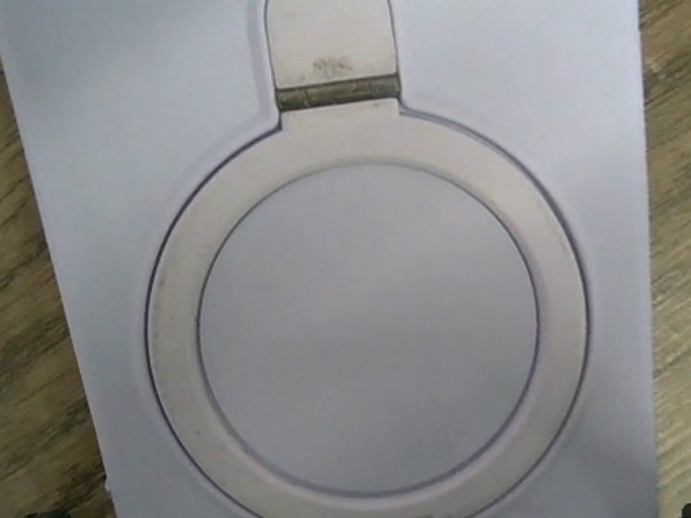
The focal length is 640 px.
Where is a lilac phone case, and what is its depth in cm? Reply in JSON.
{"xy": [332, 244], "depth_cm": 7.8}
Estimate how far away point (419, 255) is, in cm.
8.0
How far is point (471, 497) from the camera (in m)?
0.087
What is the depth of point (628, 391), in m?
0.085
